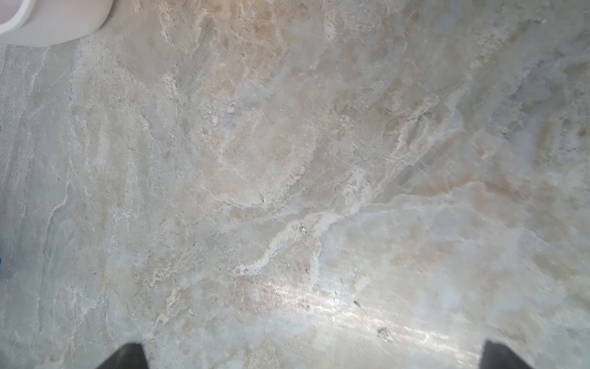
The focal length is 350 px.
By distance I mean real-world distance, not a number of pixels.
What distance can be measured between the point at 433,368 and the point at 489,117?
5.05 inches

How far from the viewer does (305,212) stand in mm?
224

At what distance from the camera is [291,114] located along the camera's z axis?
22.2cm

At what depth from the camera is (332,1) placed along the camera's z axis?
0.200 m

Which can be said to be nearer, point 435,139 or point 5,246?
point 435,139

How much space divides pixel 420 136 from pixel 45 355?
1.442ft

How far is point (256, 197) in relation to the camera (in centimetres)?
24.2

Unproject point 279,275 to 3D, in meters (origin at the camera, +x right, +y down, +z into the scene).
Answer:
(-0.010, 0.055, 0.239)

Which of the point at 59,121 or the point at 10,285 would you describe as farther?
the point at 10,285

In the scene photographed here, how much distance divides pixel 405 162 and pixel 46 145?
0.356 meters

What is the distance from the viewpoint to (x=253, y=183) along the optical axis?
242mm

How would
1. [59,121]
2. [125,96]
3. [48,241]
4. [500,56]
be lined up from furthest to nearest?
1. [48,241]
2. [59,121]
3. [125,96]
4. [500,56]

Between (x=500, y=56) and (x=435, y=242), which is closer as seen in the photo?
(x=500, y=56)

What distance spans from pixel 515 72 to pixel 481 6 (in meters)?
0.035

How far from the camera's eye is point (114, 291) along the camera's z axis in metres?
0.330

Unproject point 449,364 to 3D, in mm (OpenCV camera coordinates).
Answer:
(83, 89, 189)

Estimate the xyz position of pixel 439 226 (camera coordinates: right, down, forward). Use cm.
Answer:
(7.6, 2.0, 18.4)

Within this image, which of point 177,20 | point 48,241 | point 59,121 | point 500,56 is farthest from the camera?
point 48,241

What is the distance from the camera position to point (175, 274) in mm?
289

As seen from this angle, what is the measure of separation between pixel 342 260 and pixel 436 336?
0.063 metres

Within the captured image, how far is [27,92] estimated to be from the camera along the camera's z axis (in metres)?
0.375

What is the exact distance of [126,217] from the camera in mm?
313
